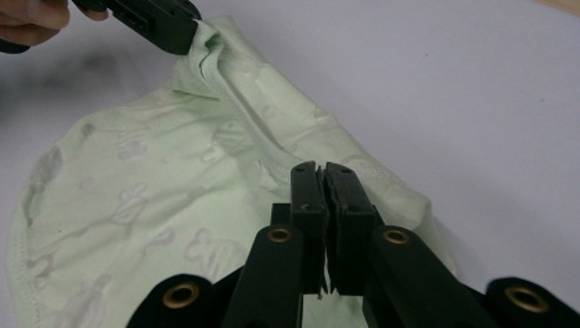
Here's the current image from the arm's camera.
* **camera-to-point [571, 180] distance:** 14.5cm
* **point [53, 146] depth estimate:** 18.6cm
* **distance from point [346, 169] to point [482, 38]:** 18.6cm
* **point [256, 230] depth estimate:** 14.1cm
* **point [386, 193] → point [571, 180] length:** 12.0cm
